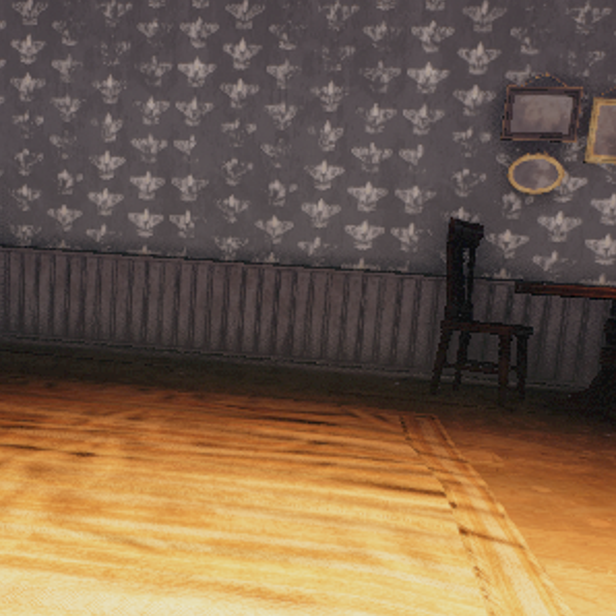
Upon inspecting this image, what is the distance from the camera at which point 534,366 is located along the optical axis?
19.5 ft

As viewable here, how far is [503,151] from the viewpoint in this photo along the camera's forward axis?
5.95m

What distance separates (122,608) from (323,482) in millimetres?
1072

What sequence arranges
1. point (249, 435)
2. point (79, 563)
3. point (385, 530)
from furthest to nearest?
point (249, 435) > point (385, 530) > point (79, 563)

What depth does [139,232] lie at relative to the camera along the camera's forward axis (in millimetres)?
6115

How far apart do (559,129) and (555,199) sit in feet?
1.85

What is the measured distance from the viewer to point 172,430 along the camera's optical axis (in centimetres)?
277

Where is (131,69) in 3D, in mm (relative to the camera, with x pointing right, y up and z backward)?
(-1628, 2135, -6076)

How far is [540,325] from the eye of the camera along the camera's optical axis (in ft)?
19.5

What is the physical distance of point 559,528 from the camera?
2168 mm

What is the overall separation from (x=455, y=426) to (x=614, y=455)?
760mm

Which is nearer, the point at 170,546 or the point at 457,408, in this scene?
the point at 170,546

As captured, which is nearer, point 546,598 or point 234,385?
point 546,598

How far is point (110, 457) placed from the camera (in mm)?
2285

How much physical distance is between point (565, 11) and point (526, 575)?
5.41m

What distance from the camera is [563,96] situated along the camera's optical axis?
19.3ft

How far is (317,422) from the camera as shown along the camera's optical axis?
320cm

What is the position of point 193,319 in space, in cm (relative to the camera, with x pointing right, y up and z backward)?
(-108, -13, -608)

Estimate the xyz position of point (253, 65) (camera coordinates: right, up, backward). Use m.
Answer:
(-0.51, 2.10, -6.02)

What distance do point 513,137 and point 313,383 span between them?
279 cm

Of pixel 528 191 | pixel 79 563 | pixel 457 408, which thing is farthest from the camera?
pixel 528 191

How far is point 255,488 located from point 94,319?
4474 millimetres
